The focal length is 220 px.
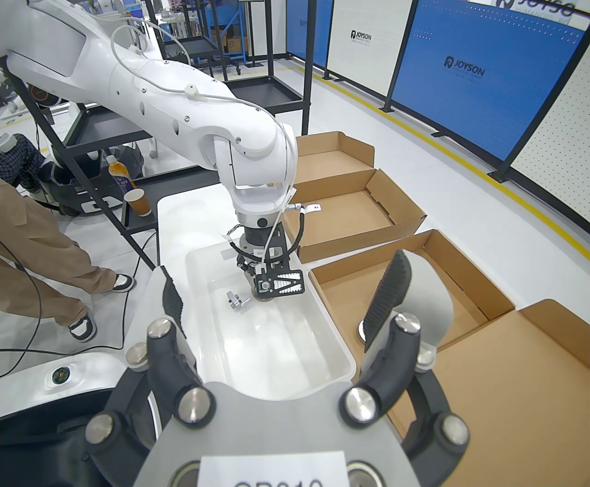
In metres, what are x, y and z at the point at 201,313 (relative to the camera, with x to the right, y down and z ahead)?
(-0.160, 0.142, 0.423)

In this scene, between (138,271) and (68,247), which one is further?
(138,271)

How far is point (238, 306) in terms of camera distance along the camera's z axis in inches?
17.06

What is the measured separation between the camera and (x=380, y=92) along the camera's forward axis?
247.7 cm

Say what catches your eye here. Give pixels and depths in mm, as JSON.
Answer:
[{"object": "bracket", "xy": [237, 299], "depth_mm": 434}]

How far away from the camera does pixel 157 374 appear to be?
0.067 meters

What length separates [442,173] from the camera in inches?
68.14

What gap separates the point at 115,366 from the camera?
0.601m

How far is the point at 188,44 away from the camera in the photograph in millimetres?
1641

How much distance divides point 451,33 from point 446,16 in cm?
13.9

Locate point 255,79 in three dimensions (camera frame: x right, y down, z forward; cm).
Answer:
(-14.0, -73.0, 100.1)

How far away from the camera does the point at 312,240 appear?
539 mm

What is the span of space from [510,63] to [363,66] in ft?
5.075

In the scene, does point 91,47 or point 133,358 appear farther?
point 91,47

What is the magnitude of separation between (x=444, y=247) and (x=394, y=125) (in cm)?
230.1

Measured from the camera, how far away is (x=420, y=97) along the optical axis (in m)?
2.096

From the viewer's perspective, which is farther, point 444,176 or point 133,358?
point 444,176

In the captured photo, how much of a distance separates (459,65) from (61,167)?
296.3 cm
